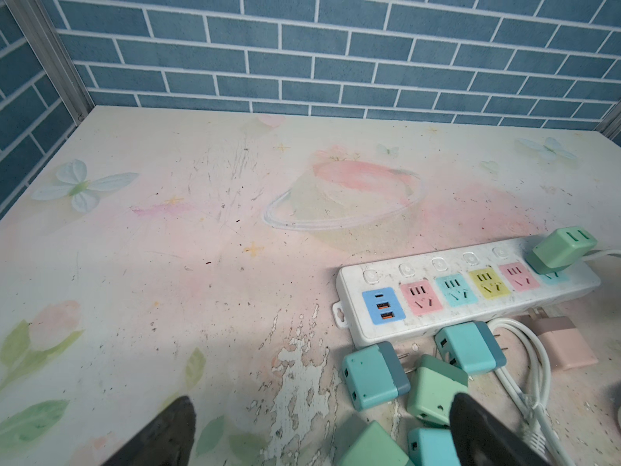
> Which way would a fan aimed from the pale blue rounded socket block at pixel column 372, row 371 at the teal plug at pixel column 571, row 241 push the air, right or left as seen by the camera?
Right.
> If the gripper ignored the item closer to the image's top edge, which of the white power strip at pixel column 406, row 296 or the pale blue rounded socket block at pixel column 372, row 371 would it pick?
The pale blue rounded socket block.
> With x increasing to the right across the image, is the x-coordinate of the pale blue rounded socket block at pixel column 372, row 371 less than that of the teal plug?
Yes.
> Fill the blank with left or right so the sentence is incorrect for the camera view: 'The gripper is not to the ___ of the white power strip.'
Left.
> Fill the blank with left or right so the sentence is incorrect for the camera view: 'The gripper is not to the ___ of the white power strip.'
Left.
